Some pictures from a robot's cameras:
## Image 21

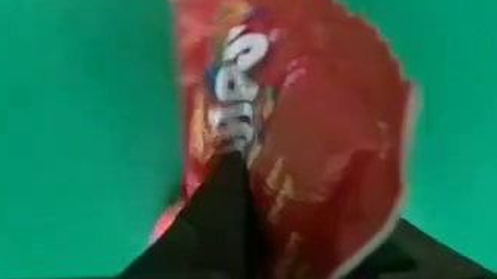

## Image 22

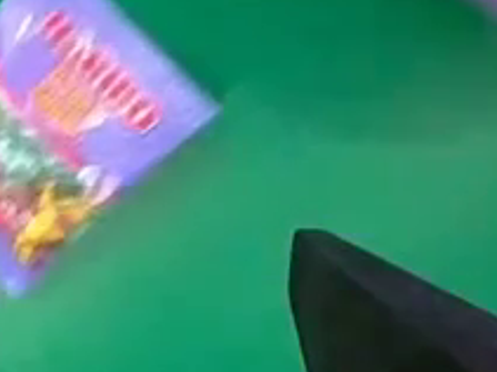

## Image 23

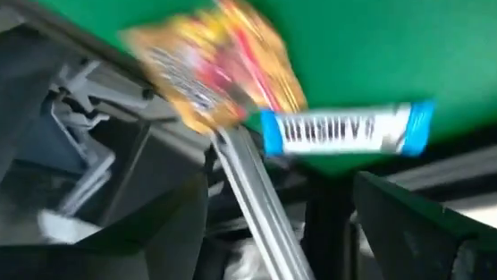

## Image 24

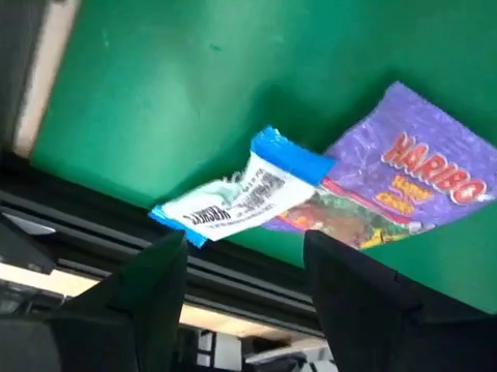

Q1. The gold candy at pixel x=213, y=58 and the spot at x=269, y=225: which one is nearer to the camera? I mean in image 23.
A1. the gold candy at pixel x=213, y=58

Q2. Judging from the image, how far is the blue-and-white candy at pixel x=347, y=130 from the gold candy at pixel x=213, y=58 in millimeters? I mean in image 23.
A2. approx. 89mm

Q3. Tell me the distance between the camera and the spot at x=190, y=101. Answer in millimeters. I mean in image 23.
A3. approx. 179mm

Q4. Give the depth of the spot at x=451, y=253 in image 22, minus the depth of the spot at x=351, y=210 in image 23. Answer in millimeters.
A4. 49mm

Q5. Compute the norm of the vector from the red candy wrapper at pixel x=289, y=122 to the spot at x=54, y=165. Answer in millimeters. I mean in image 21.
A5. approx. 75mm

